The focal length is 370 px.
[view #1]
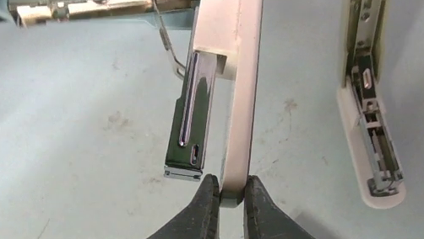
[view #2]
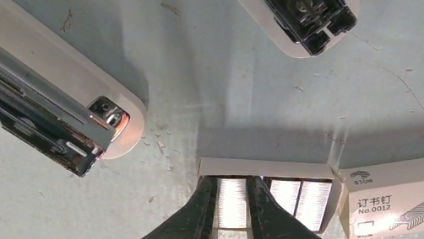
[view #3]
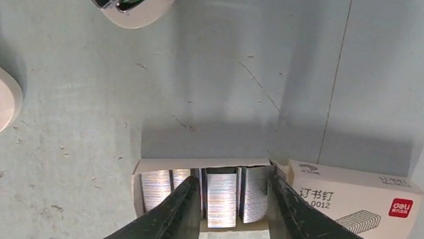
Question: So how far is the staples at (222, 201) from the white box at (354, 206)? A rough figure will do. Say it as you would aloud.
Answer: Five centimetres

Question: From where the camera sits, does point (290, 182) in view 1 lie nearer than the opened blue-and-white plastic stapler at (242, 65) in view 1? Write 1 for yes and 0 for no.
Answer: 0

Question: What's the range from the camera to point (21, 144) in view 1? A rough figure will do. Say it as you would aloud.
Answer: Thirty-two centimetres

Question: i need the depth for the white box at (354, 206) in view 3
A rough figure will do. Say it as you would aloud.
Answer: Fourteen centimetres

